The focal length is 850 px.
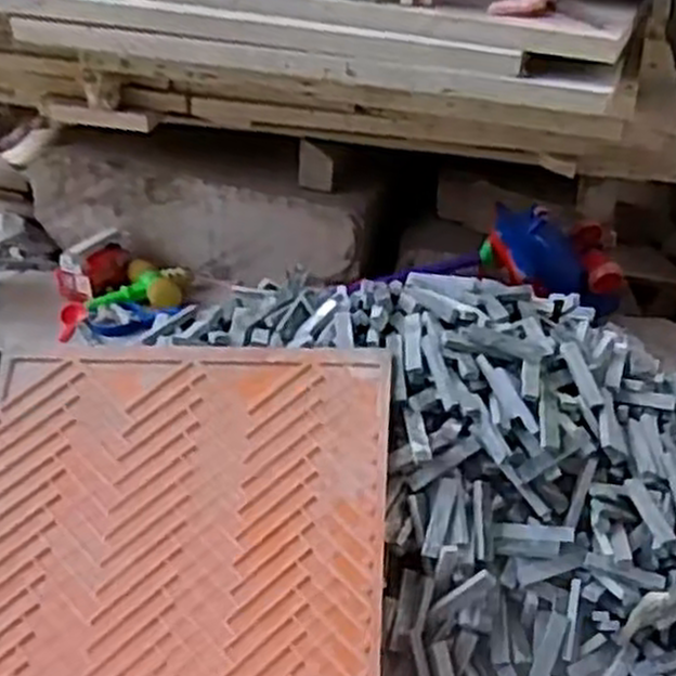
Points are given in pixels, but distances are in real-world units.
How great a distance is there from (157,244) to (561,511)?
31.68 inches

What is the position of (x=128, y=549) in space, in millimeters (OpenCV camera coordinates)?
(-154, 160, 647)

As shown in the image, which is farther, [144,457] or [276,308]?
[276,308]

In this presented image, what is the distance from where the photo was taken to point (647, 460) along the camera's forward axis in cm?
67.7

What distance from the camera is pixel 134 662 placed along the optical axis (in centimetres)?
59.8

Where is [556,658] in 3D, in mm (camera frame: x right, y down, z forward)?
(168, 247, 615)

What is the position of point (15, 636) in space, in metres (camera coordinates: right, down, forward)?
(-0.227, 0.214, 0.618)

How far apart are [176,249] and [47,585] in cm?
73.6

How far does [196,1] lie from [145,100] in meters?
0.222

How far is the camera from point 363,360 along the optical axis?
0.714 m

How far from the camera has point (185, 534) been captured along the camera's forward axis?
2.125 feet

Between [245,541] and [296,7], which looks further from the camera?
[296,7]

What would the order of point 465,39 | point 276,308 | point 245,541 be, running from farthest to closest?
point 465,39 → point 276,308 → point 245,541

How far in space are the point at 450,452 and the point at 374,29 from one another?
450mm

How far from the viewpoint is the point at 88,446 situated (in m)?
0.694

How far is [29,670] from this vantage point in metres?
0.605

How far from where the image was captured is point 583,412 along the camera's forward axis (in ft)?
2.257

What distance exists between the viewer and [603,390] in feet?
2.318

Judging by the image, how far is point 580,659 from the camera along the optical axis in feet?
2.016

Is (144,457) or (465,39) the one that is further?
(465,39)

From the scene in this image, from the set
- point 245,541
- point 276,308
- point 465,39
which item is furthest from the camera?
point 465,39

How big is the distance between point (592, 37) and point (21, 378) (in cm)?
59.0

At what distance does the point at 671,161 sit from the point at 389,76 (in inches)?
15.51
